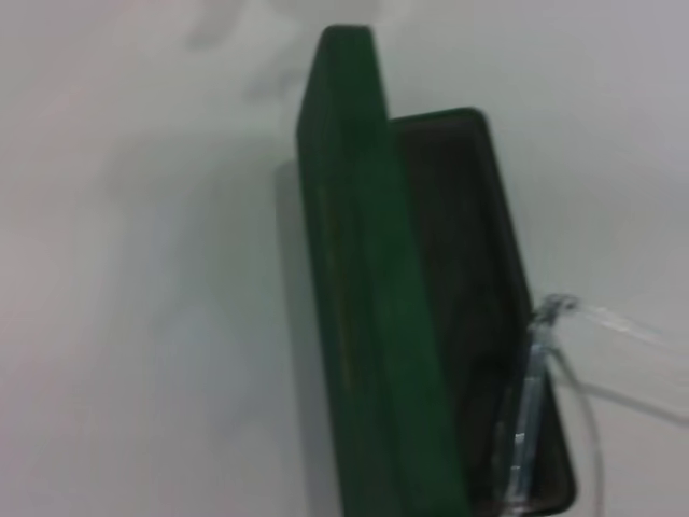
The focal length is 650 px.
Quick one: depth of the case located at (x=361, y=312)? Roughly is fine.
8 inches

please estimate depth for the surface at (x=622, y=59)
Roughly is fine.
12 inches

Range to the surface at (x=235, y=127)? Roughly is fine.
12 inches

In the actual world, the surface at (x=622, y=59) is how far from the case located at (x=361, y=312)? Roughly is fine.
7 inches

